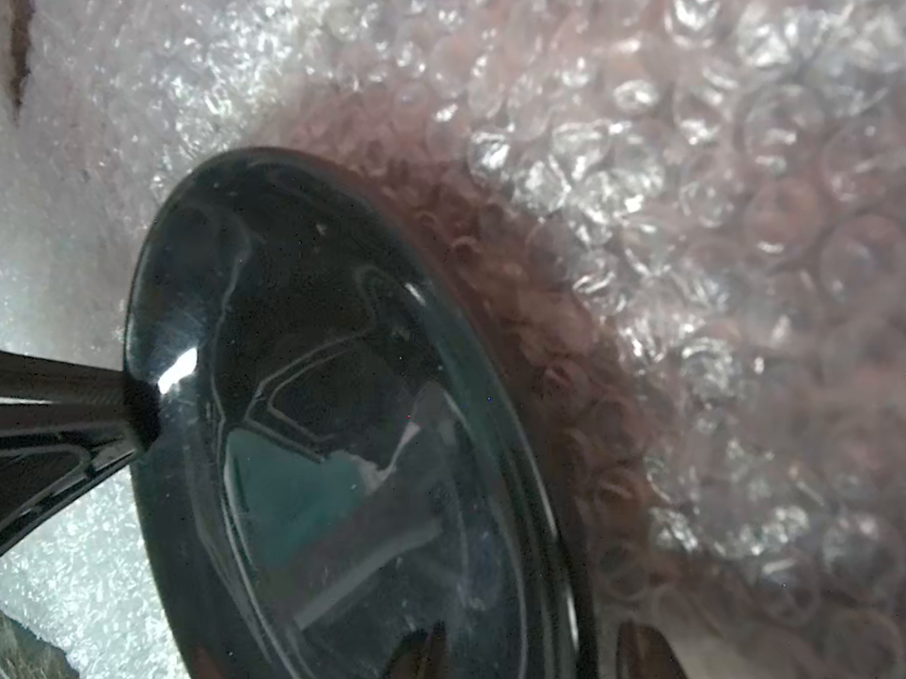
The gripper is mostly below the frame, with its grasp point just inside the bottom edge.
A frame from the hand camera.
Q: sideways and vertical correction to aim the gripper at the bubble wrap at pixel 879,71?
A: Shift it 42 mm right and 77 mm up.
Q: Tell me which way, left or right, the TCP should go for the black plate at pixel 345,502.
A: Left!
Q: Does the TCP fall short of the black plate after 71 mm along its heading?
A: No.
